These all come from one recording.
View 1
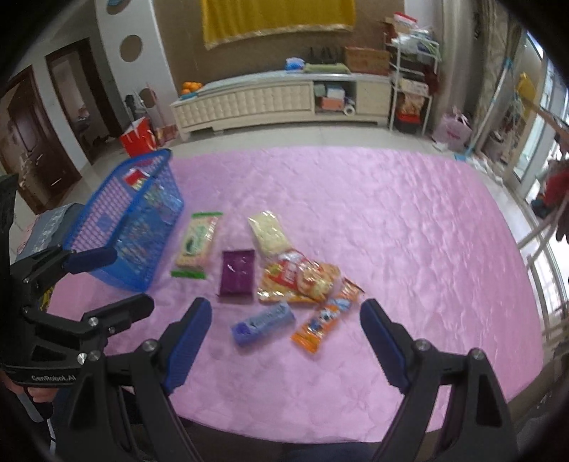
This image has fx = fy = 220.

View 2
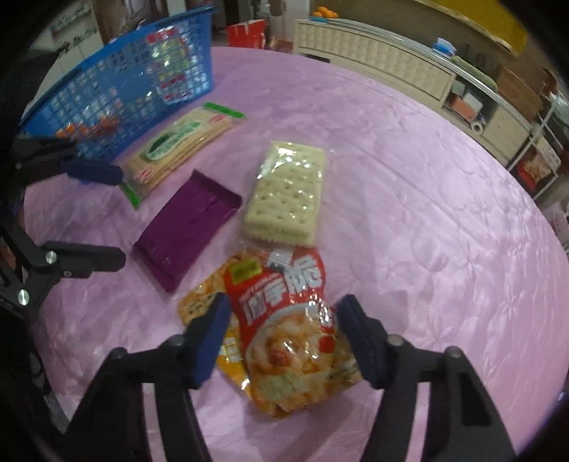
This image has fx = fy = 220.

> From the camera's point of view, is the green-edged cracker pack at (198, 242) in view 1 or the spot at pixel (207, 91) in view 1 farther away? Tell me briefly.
The farther one is the spot at pixel (207, 91) in view 1.
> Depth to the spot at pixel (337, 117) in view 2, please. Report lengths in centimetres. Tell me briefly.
Looks like 19.2 centimeters.
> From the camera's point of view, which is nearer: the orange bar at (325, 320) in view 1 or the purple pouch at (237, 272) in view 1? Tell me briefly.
The orange bar is closest.
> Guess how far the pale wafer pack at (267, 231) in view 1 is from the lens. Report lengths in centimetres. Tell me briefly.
That's 33.4 centimeters.
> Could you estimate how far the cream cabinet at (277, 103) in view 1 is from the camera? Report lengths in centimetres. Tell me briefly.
Its depth is about 134.2 centimeters.
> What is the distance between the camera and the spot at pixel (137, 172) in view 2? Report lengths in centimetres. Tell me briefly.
Its depth is about 14.5 centimeters.
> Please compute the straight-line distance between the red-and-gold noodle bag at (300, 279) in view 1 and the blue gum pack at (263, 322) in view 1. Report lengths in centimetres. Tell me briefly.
The distance is about 7.6 centimeters.
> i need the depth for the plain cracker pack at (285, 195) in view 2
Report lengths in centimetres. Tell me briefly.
Roughly 12.5 centimeters.
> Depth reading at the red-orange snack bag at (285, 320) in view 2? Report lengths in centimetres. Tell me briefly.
Roughly 9.4 centimeters from the viewpoint.
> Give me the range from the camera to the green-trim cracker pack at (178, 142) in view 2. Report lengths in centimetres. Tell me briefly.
That's 15.7 centimeters.
